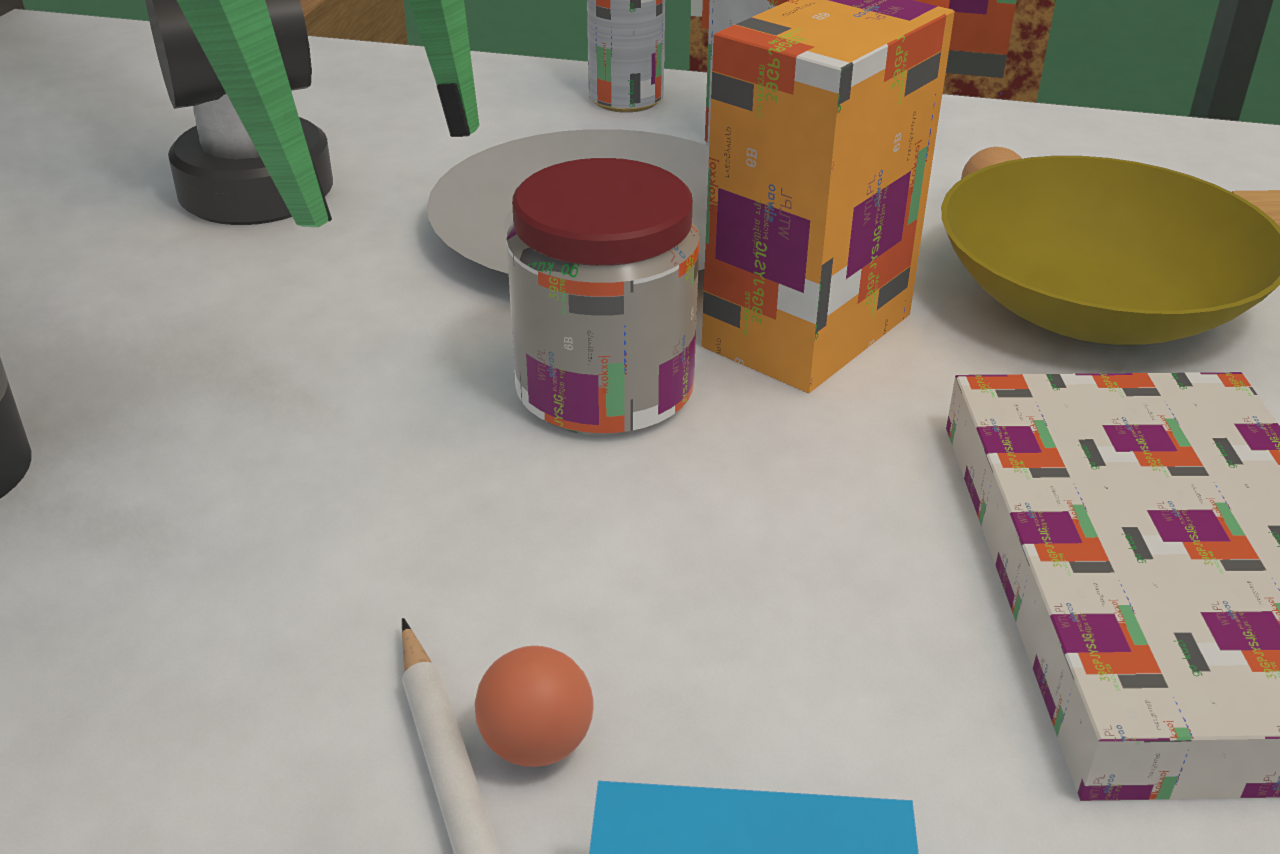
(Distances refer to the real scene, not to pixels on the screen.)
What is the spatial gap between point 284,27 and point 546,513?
0.35 metres

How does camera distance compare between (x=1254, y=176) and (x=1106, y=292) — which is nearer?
(x=1106, y=292)

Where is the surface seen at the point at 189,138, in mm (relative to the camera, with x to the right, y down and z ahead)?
(-272, -174, 795)

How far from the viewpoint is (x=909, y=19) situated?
23.33 inches

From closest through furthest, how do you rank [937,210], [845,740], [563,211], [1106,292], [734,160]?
[845,740]
[563,211]
[734,160]
[1106,292]
[937,210]

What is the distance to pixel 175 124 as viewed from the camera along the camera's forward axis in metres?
0.90

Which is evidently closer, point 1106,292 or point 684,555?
point 684,555

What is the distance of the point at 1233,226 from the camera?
71.2 centimetres

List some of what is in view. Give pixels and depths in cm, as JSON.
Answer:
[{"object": "jar", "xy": [603, 294], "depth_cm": 56.0}, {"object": "bowl", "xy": [1111, 247], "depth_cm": 74.6}]

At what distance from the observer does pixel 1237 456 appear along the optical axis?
0.55 meters

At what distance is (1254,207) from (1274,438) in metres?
0.20

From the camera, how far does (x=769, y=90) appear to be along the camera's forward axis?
1.876 feet

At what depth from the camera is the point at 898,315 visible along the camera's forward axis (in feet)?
2.26

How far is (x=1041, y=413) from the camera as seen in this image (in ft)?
1.88

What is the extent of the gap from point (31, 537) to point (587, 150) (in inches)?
16.62

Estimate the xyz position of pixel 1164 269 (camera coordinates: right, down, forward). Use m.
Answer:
(0.290, -0.087, 0.728)

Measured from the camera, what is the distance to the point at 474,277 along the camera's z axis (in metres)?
0.73

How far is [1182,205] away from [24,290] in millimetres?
641
